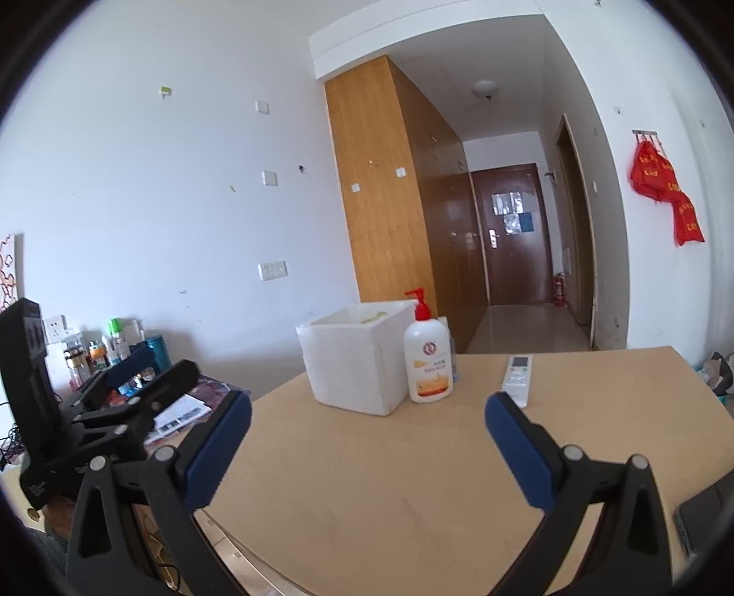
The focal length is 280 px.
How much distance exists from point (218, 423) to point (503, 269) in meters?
4.252

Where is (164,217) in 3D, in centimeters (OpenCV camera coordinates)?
(-85.4, -39.6, 90.0)

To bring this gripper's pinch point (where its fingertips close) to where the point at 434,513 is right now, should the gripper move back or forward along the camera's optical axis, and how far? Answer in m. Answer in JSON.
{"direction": "forward", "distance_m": 0.106}

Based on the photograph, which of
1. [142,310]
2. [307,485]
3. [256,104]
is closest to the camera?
[307,485]

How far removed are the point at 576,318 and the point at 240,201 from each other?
131.67 inches

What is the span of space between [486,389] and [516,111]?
3555mm

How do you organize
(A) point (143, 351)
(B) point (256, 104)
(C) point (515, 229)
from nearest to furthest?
1. (A) point (143, 351)
2. (B) point (256, 104)
3. (C) point (515, 229)

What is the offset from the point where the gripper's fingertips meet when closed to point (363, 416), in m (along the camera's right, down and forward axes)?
(-0.009, 0.143, 0.334)

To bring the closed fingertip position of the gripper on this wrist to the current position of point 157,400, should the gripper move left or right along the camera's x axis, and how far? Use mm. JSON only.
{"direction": "left", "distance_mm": 115}

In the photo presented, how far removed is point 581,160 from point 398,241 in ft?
5.547

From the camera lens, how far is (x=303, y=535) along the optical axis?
22.5 cm

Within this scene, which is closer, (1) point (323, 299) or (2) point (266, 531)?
(2) point (266, 531)

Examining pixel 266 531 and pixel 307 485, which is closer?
pixel 266 531

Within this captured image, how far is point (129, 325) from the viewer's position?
2.518ft

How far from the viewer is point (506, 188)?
3402 mm

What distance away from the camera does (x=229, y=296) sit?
47.10 inches

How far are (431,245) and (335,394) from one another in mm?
1519

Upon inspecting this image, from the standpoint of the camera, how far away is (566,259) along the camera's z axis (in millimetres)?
2952

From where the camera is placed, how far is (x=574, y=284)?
8.458 ft

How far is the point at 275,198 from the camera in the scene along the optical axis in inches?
56.26

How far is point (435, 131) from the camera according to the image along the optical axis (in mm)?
2215

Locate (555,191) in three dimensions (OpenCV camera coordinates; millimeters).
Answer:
(2487, -1598, 2858)

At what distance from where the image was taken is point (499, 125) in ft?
9.381

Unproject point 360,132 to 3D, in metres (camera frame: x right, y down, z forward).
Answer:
(-0.051, -1.306, 1.737)

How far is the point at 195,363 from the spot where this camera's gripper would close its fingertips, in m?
0.107

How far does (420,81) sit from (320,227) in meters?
1.751

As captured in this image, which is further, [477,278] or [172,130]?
[477,278]
